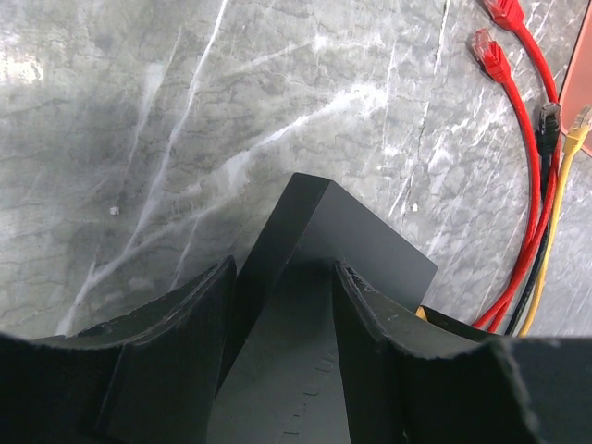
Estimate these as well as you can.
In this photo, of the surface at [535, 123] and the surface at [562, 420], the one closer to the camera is the surface at [562, 420].
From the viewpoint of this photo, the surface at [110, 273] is 12.6 centimeters away.
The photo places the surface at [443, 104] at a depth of 21.2 centimeters.
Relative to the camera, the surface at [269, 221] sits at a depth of 15.7 centimeters.
